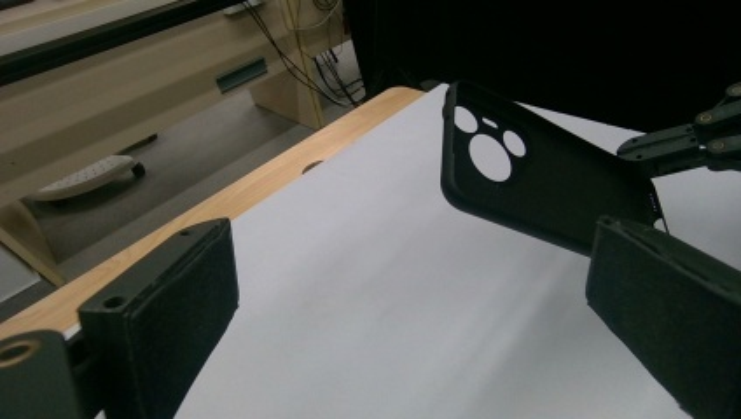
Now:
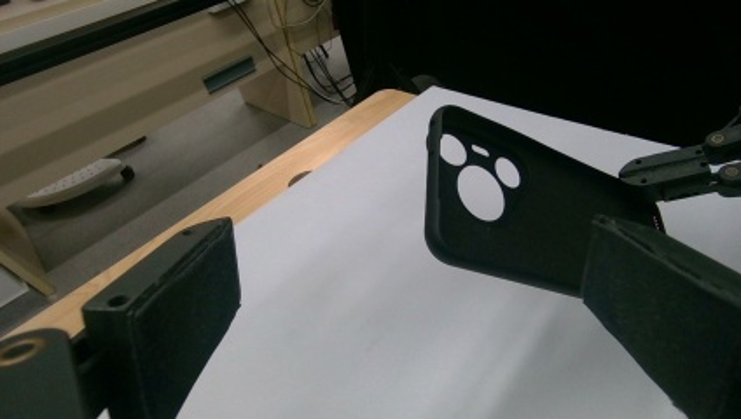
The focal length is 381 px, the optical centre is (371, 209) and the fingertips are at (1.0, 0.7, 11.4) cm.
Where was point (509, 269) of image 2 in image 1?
[517, 221]
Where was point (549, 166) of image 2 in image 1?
[552, 141]
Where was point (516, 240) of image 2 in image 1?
[522, 198]
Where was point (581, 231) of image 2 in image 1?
[581, 198]
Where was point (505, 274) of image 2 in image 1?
[514, 226]
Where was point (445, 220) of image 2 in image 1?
[459, 174]
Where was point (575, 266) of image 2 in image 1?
[578, 224]
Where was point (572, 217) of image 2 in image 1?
[573, 185]
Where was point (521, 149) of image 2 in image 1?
[527, 124]
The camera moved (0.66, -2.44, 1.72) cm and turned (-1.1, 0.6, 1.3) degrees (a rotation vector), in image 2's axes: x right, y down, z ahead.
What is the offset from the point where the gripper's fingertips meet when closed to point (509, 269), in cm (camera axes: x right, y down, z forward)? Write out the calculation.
Match in image 1: (517, 221)
Lens distortion: small
Corrected for the turn = (517, 221) rotated by (1.1, -0.6, -1.3) degrees = (513, 210)
Shift in y = 210 − 269 = -59 px
Pixels from centre = 210 − 209 = 1 px
Depth = (focal length × move down − pixels from centre × move ahead) / shift = (381 × (-2.44) − 1 × 1.72) / (-59) = (-929.64 − 1.72) / (-59) = -931.36 / (-59) = 15.8 cm
Right of the camera = (x − centre x) × depth / focal length = (509 − 371) × 15.8 / 381 = 5.7 cm
Down from the camera = (y − centre y) × depth / focal length = (269 − 209) × 15.8 / 381 = 2.5 cm
Offset = (right, down, depth) − fingertips = (5.7, 2.5, 15.8) − (1.0, 0.7, 11.4) = (4.7, 1.8, 4.4) cm
If I closed now, would that point be between the fingertips? no
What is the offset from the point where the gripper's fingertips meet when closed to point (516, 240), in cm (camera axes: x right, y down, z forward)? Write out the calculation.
Match in image 1: (522, 198)
Lens distortion: small
Corrected for the turn = (522, 198) rotated by (1.1, -0.6, -1.3) degrees = (517, 187)
Shift in y = 187 − 240 = -53 px
Pixels from centre = 187 − 209 = -22 px
Depth = (focal length × move down − pixels from centre × move ahead) / shift = (381 × (-2.44) − (-22) × 1.72) / (-53) = (-929.64 − (-37.84)) / (-53) = -891.8 / (-53) = 16.8 cm
Right of the camera = (x − centre x) × depth / focal length = (516 − 371) × 16.8 / 381 = 6.4 cm
Down from the camera = (y − centre y) × depth / focal length = (240 − 209) × 16.8 / 381 = 1.4 cm
Offset = (right, down, depth) − fingertips = (6.4, 1.4, 16.8) − (1.0, 0.7, 11.4) = (5.4, 0.7, 5.4) cm
If I closed now, would that point be between the fingertips? no
